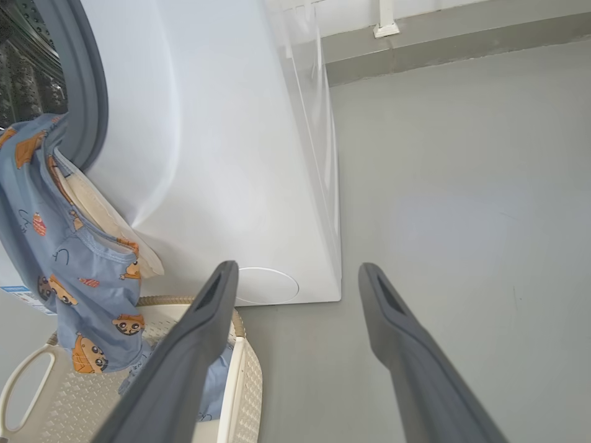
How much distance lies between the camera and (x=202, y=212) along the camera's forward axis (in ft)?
1.01

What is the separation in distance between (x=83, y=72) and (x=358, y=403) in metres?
0.43

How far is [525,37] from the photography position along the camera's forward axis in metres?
0.77

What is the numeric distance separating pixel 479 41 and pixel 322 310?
0.81 m

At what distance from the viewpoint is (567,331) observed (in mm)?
357

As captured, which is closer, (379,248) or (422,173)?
(379,248)

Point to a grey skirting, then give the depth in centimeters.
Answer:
[480, 41], 78.3 centimeters

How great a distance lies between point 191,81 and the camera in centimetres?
20.7

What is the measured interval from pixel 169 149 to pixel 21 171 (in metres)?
0.16

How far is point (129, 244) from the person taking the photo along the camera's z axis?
1.061 ft

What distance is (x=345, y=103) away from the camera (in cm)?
81.9

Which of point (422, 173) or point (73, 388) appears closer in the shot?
point (73, 388)

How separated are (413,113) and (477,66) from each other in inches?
10.08

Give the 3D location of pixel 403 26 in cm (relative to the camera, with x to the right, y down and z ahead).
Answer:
(31.3, -56.5, 88.2)

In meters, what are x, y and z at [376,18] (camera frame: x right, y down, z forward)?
(0.233, -0.589, 0.877)

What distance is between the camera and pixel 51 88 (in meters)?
0.50

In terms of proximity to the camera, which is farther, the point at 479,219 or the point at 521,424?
the point at 479,219

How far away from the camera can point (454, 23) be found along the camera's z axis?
2.721 ft
